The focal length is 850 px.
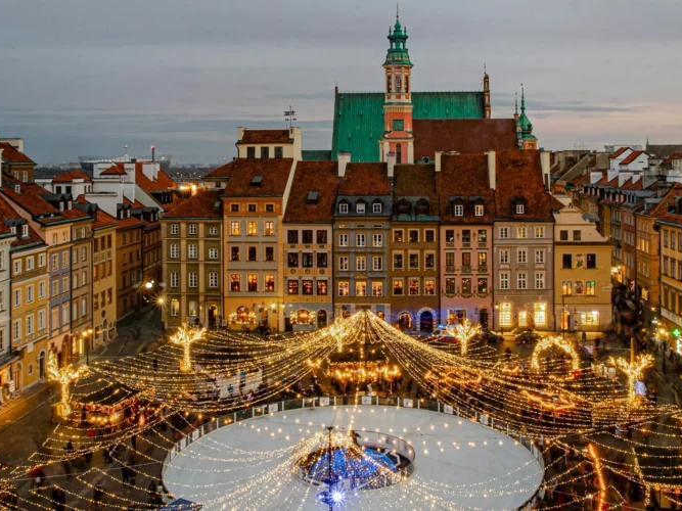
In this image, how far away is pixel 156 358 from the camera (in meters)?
54.7

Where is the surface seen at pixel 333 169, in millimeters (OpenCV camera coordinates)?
(-578, -7054, 69422)

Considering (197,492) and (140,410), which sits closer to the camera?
(197,492)

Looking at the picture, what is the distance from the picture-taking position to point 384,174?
2674 inches

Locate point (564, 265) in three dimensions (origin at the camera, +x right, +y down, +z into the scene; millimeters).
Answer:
(16724, 726, 63002)

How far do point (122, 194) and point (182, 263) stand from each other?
11.6 meters

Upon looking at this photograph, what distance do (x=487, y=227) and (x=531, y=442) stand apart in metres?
29.8

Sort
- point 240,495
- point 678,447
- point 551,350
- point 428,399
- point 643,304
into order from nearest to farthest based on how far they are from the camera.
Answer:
point 240,495 → point 678,447 → point 428,399 → point 551,350 → point 643,304

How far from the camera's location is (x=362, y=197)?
213 feet

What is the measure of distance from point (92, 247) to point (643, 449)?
3963 centimetres

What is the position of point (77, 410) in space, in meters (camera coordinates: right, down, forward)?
(-12.82, 7.53, 41.71)

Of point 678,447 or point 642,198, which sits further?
point 642,198

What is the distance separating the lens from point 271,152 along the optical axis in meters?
74.5

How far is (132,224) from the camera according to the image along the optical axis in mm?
71357

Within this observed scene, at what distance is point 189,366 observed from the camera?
50.2 metres

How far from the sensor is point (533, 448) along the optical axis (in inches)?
1390

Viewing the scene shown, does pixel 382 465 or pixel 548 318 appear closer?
pixel 382 465

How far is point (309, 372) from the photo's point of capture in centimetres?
5033

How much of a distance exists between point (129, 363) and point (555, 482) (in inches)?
1211

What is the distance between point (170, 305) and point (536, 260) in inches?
1113

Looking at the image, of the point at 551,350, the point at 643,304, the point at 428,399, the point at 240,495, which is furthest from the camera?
the point at 643,304

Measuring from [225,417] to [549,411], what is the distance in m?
15.6

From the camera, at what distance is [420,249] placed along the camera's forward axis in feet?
211
